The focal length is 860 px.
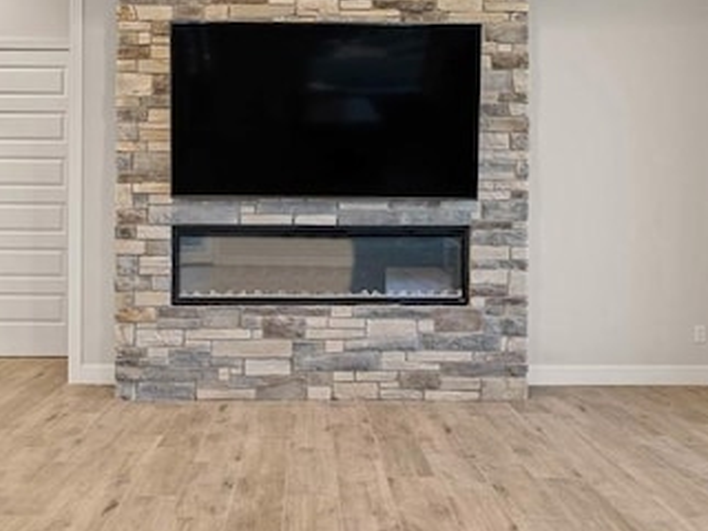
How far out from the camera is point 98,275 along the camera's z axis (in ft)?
16.9

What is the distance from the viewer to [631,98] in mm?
5286

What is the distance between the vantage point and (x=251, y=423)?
4.36 metres

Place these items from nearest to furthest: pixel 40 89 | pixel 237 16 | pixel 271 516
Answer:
1. pixel 271 516
2. pixel 237 16
3. pixel 40 89

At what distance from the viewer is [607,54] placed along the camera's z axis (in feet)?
17.3

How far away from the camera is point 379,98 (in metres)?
4.79

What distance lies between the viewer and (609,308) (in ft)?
17.6

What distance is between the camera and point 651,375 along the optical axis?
539cm

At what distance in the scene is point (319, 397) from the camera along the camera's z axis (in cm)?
487

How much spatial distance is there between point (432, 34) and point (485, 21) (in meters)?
0.32

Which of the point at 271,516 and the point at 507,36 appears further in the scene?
the point at 507,36

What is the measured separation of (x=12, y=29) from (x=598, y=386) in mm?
4641

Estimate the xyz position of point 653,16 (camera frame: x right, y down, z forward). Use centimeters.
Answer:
(183, -153, 526)

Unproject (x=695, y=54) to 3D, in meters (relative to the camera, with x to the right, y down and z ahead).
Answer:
(2.09, -1.30, 5.30)

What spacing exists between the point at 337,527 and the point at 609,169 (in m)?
3.21

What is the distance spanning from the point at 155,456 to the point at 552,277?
8.88ft

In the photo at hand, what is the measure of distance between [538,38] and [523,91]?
1.82 feet

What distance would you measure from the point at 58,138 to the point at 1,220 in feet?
2.35

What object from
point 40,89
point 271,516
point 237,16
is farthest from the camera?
point 40,89

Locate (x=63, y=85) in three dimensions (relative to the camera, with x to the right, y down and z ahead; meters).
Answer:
(-2.09, -1.29, 6.00)

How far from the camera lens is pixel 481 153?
4.91 metres

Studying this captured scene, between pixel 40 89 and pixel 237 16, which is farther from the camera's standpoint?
pixel 40 89

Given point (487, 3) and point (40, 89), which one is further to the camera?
point (40, 89)
